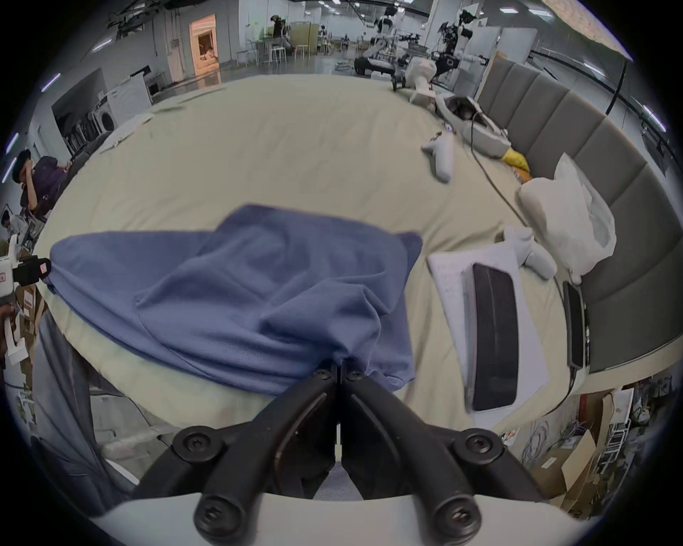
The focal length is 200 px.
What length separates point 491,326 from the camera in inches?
6.91

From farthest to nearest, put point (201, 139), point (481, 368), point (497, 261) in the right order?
point (201, 139) > point (497, 261) > point (481, 368)

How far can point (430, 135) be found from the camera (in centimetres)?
36.1

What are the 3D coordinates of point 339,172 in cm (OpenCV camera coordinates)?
(-0.3, -13.9, 25.8)

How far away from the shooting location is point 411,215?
0.238 m

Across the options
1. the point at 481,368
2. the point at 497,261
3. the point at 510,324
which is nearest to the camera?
the point at 481,368

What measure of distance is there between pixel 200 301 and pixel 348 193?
0.671ft

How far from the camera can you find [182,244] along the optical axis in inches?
6.91

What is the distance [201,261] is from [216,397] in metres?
0.123

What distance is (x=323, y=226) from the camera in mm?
209

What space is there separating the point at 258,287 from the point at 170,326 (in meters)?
0.094

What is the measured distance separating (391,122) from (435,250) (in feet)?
1.114

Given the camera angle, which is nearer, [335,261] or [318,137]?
[335,261]

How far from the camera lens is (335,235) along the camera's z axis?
204 mm

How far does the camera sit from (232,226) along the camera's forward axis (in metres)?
0.191

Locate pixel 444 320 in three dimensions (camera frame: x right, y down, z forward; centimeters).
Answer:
(10.2, 4.7, 18.3)

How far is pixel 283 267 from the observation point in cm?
17.9

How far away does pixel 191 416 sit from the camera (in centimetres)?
11.9

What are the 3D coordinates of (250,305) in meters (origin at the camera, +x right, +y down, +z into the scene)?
(-0.077, 0.027, 0.158)

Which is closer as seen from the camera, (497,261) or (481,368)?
(481,368)

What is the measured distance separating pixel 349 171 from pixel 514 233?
0.859 feet

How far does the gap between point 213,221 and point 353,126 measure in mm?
312

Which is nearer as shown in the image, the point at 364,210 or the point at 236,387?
the point at 236,387
